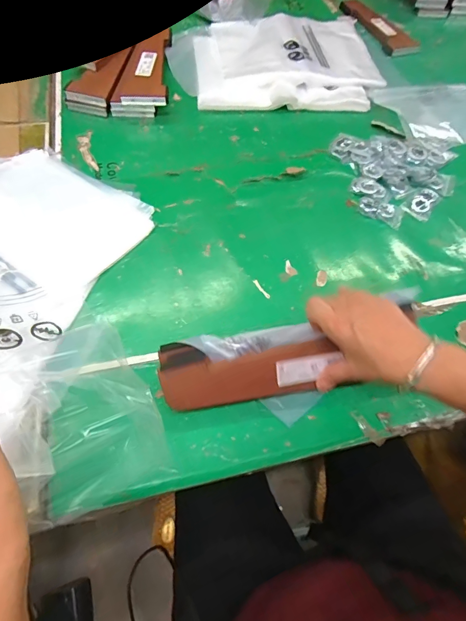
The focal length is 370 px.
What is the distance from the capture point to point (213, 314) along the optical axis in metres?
0.499

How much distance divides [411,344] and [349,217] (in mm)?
302

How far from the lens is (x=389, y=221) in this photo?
1.939ft

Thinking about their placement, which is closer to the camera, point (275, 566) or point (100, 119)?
point (275, 566)

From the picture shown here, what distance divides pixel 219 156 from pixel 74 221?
268mm

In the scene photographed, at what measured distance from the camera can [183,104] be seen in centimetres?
70.2

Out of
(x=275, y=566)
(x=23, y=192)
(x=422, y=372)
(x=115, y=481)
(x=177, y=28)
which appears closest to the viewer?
(x=422, y=372)

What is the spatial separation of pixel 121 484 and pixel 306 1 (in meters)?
1.090

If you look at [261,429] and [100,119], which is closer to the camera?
[261,429]

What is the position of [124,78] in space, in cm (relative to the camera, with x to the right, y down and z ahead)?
(-19.9, -42.5, 67.9)

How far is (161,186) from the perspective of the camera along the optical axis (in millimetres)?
605

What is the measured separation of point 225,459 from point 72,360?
21.0 cm

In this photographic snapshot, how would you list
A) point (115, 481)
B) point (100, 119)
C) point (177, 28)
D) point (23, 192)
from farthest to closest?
point (177, 28), point (100, 119), point (23, 192), point (115, 481)

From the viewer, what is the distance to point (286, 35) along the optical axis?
2.534 ft

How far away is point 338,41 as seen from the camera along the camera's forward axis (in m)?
0.797

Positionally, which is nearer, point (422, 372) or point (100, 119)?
point (422, 372)

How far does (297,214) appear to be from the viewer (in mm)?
593

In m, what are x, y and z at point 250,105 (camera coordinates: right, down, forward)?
(0.032, -0.385, 0.698)

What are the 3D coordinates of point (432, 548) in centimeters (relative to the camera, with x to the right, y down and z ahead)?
(23.3, 27.8, 43.4)

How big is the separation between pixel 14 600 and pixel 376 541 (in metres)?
0.362

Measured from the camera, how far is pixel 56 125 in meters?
0.655

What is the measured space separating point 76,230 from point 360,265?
1.388ft

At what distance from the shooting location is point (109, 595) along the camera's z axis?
0.856 m
